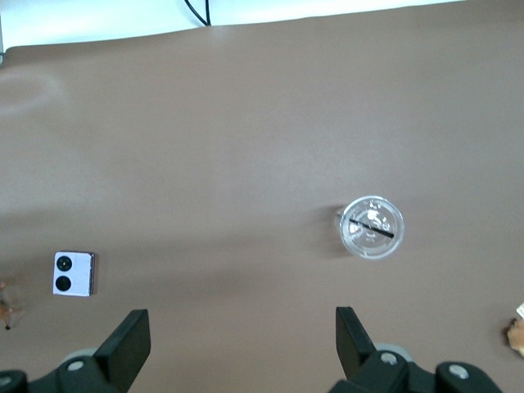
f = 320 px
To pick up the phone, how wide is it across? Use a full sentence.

The width of the phone is 79 millimetres.

